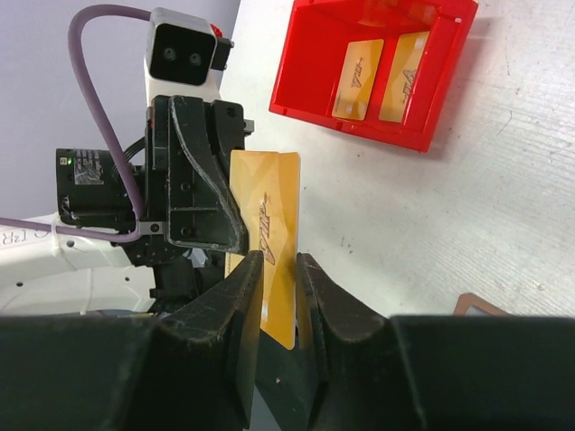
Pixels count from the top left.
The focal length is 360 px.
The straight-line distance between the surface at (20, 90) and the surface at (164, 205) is 52.4 cm.
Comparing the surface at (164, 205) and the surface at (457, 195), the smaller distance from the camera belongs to the surface at (164, 205).
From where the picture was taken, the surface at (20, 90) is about 58.2 cm away.
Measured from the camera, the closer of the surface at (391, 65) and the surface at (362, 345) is the surface at (362, 345).
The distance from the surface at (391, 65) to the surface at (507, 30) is 10.8 cm.
